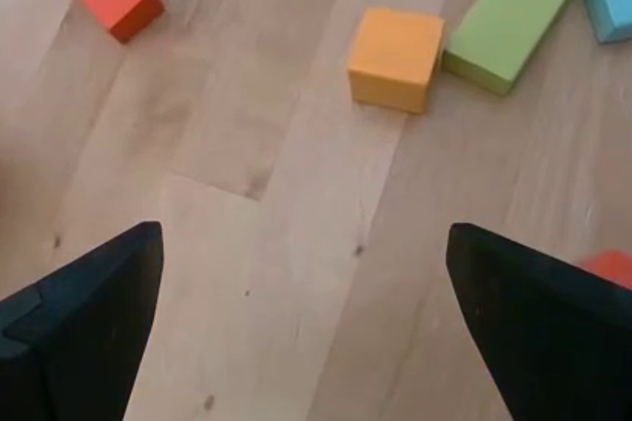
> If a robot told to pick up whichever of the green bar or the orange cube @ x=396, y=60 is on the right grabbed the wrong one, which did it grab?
the orange cube
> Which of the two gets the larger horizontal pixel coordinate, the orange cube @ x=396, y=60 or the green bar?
the green bar
